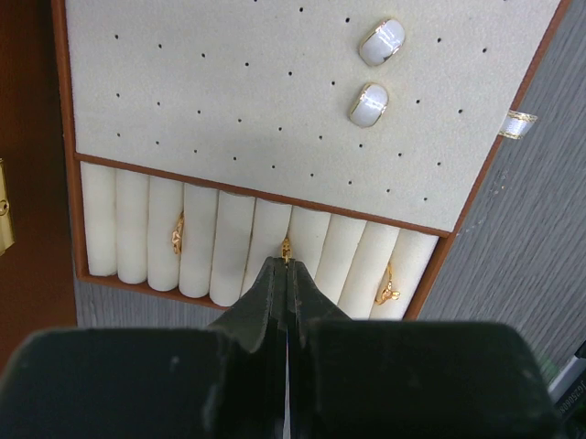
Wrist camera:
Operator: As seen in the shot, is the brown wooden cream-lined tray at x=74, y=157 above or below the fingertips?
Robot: above
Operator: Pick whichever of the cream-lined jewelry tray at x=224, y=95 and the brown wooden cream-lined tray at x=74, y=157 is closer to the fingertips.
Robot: cream-lined jewelry tray
